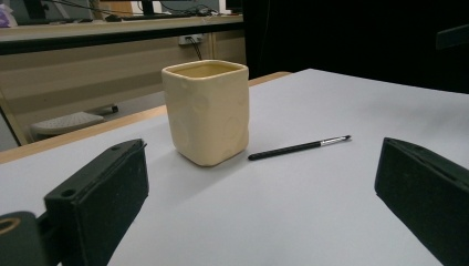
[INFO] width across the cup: 9.8 cm
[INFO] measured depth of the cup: 24.9 cm
